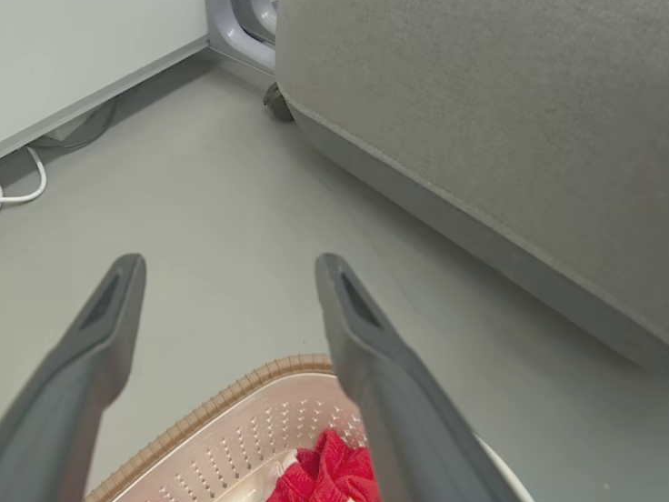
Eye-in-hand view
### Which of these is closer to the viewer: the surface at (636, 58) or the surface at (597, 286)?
the surface at (636, 58)

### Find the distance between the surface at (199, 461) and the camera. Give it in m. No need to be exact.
0.30 m

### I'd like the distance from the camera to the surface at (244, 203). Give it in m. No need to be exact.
0.58 m

